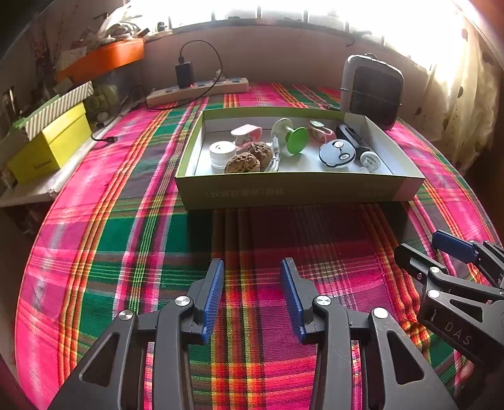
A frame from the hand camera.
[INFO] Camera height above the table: 4.8 in
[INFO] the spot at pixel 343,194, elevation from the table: 0.6 in
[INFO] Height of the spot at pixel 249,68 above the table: 1.7 in
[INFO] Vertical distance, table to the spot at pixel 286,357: 0.0 in
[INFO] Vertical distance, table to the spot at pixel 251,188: 1.0 in
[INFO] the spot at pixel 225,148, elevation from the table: 0.8 in
